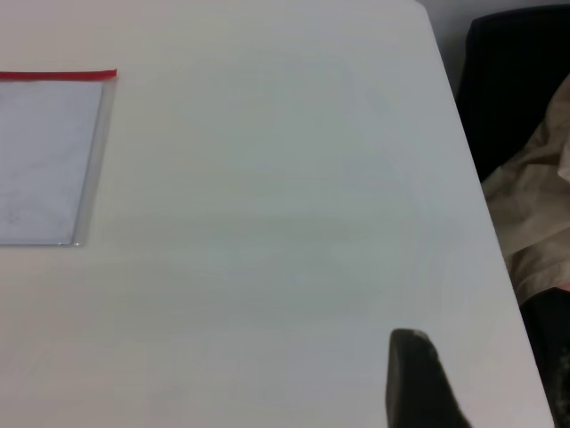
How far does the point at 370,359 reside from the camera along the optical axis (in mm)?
455

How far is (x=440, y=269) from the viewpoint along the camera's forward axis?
0.504 m

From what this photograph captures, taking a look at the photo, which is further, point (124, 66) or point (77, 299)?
point (124, 66)

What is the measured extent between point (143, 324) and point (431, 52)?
46.7 cm

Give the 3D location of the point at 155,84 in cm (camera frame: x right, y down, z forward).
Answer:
(-14.1, -15.3, 61.8)

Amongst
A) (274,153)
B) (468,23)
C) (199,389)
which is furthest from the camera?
(468,23)

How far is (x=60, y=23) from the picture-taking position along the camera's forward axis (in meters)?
0.668

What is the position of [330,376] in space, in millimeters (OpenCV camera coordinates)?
(42, 130, 446)

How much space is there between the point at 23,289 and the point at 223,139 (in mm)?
242

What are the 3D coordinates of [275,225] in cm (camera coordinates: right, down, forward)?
(-0.4, 0.6, 52.2)

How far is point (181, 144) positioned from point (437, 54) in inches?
13.12

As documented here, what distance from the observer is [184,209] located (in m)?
0.527

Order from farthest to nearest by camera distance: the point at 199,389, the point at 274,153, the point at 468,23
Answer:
the point at 468,23
the point at 274,153
the point at 199,389

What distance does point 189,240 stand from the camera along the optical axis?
509 millimetres

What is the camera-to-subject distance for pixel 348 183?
0.552 meters

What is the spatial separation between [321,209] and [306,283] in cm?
8.2

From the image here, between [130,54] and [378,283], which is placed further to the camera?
[130,54]

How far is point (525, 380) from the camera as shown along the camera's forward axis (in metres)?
0.449

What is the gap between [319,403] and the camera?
1.423 ft

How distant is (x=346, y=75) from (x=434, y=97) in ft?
0.339

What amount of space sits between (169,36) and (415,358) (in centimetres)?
63.1

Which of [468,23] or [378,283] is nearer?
[378,283]

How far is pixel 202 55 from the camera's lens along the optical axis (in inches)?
25.50
